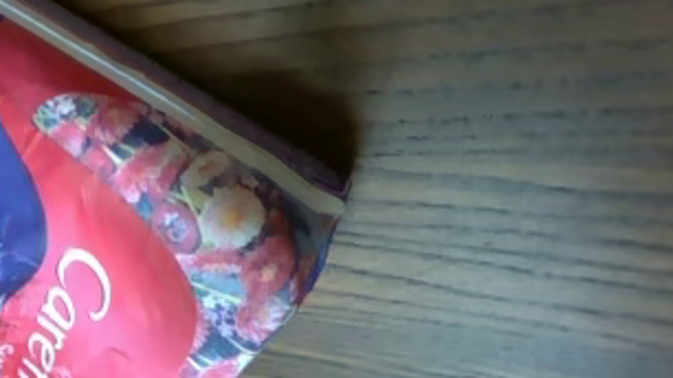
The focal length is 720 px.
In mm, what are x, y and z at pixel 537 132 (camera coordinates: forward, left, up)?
(180, -47, 14)

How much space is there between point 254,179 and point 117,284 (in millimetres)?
40

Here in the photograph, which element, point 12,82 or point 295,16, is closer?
point 12,82

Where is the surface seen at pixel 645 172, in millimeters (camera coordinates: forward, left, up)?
(179, -70, 4)

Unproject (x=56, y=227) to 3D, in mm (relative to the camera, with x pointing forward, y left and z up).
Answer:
(156, 64, -9)

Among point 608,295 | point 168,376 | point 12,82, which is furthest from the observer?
point 608,295

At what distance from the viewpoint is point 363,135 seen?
19.0 centimetres

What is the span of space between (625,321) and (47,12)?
16.9cm

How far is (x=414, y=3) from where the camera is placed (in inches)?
6.70

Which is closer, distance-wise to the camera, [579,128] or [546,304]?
[579,128]

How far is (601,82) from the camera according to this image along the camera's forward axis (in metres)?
0.171

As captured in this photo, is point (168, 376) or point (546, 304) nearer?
point (168, 376)

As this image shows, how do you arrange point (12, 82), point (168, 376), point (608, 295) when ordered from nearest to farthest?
point (12, 82) → point (168, 376) → point (608, 295)

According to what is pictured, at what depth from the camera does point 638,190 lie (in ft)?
0.596

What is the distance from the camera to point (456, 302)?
0.210m

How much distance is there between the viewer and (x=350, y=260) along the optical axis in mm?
212

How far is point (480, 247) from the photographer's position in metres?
0.199

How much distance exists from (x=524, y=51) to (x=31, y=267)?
12.5cm

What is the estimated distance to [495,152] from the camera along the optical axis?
18.5cm

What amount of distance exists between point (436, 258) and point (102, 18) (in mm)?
114

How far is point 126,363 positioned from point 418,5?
0.111m

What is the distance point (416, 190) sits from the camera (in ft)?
0.639
